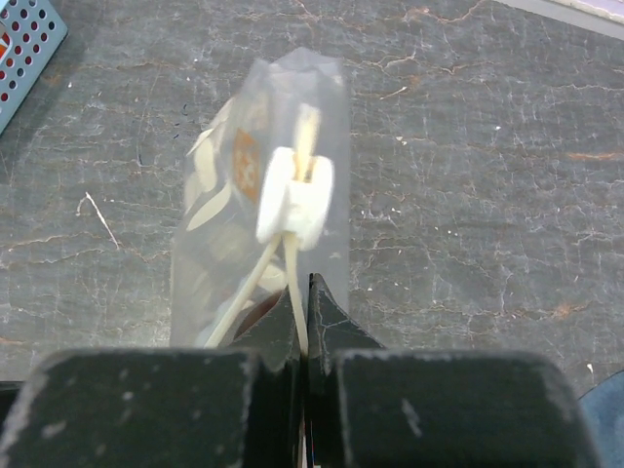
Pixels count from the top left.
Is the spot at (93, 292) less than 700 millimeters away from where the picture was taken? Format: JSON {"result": true}
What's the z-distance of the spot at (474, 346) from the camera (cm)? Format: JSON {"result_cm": 36.3}
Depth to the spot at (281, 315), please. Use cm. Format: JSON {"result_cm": 10.1}
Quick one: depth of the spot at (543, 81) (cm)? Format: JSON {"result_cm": 42.7}
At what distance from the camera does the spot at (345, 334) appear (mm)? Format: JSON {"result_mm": 88}
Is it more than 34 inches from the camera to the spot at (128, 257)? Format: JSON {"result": false}
